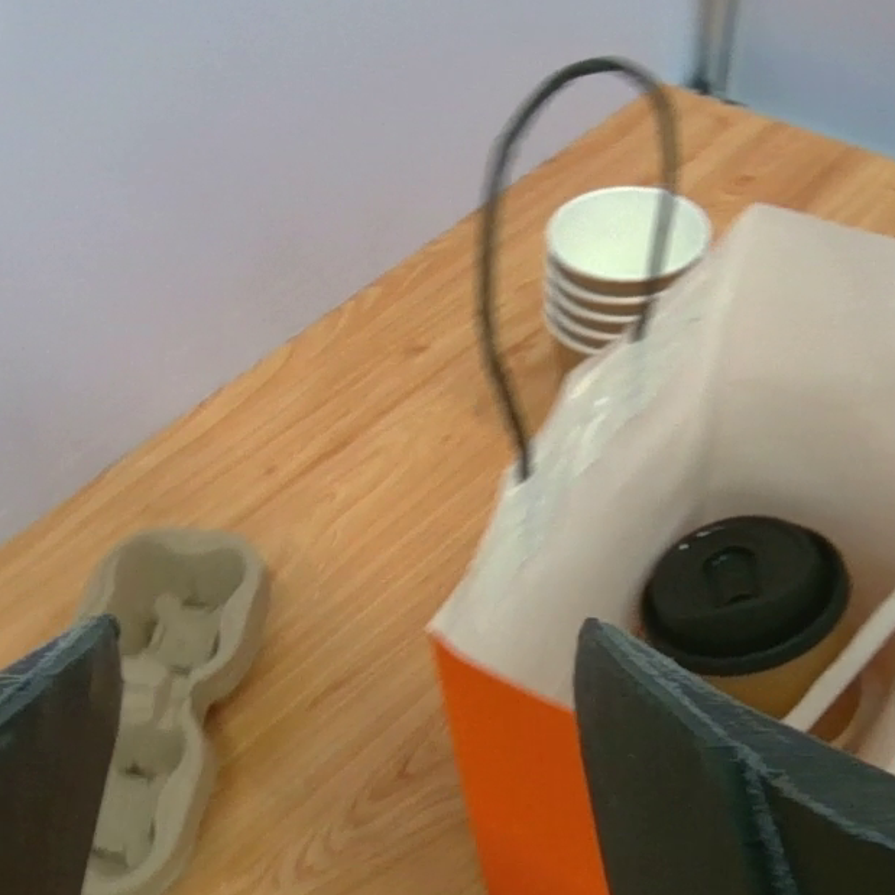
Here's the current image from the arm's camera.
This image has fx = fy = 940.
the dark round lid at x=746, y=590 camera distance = 40.3 centimeters
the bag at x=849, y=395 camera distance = 36.6 centimeters
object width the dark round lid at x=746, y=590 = 8.5 centimeters
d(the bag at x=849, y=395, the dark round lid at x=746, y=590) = 9.1 centimeters
